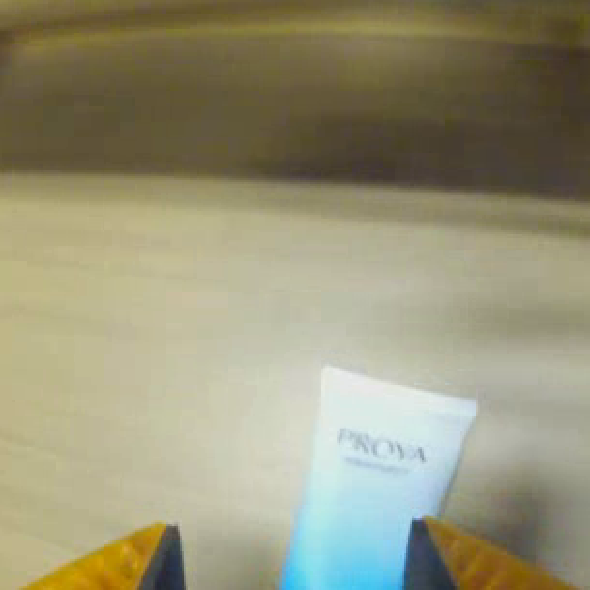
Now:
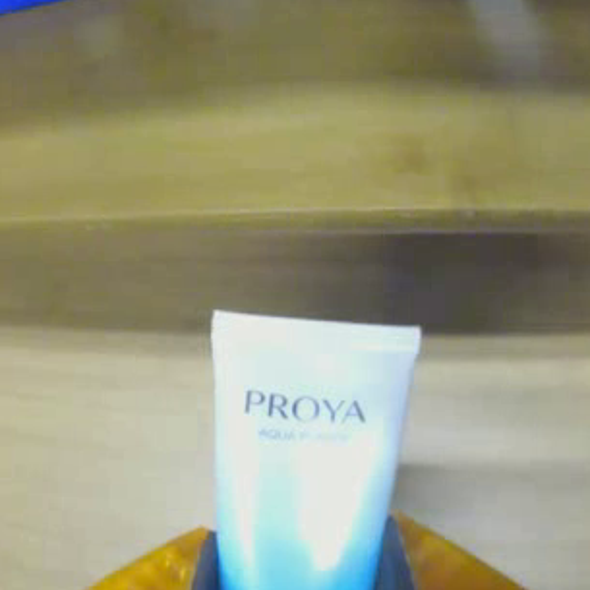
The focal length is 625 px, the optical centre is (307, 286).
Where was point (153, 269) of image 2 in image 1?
[217, 103]
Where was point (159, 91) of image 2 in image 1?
out of view
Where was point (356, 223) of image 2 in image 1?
out of view
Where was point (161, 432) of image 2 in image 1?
[216, 312]
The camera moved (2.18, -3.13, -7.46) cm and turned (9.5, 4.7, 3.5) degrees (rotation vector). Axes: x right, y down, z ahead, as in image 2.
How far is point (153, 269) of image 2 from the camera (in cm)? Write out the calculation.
Same point in image 1: (217, 103)
Lens distortion: too large to triangulate
Estimated depth: about 33.6 cm
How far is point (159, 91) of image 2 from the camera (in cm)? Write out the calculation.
Same point in image 1: out of view, so can't triangulate
Estimated depth: about 24.2 cm
